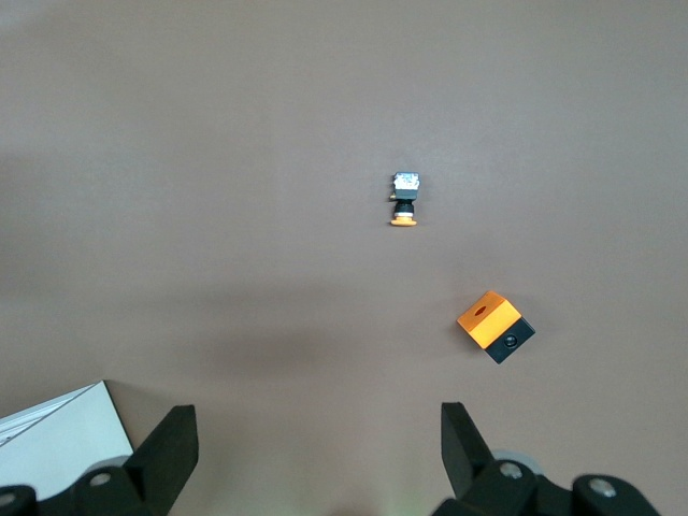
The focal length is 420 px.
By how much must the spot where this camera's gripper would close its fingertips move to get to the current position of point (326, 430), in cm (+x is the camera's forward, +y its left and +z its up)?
(52.3, 2.3, -22.3)

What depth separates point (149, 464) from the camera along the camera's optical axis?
11.5cm

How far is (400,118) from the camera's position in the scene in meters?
0.63

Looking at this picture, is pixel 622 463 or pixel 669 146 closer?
pixel 669 146

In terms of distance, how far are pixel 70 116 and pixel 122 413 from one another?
0.48m

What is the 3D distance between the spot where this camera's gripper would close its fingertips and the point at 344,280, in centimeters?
49.4

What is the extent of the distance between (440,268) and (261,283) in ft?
0.93

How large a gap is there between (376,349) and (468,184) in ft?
0.97

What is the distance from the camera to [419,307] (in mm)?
660

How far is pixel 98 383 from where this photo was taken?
68.0 centimetres

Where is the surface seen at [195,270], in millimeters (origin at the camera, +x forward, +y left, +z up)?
(660, 241, -17)

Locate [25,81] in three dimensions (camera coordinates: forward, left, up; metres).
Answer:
(0.634, 0.494, 0.275)

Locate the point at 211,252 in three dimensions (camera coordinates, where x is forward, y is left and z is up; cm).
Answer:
(65.7, 21.4, 1.2)

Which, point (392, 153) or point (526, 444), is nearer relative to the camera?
point (392, 153)

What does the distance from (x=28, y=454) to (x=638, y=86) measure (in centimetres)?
97.6

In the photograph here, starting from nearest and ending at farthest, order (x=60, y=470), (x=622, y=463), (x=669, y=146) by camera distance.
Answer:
(x=60, y=470) → (x=669, y=146) → (x=622, y=463)

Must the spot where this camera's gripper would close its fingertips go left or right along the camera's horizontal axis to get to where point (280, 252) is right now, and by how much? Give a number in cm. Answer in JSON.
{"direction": "left", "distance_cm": 9.4}

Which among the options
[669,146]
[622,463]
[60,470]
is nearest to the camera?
[60,470]

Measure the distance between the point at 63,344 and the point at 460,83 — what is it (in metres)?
0.76

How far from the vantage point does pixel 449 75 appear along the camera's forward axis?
24.34 inches

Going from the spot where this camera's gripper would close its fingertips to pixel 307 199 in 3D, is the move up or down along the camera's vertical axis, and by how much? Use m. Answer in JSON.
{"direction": "up", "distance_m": 0.153}

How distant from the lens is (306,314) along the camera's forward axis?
0.66 meters

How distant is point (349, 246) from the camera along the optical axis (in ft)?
2.13

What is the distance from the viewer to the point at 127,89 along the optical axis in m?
0.63

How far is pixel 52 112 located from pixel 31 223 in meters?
0.18

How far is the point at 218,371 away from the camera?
677mm

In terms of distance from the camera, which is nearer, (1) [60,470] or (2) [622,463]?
(1) [60,470]
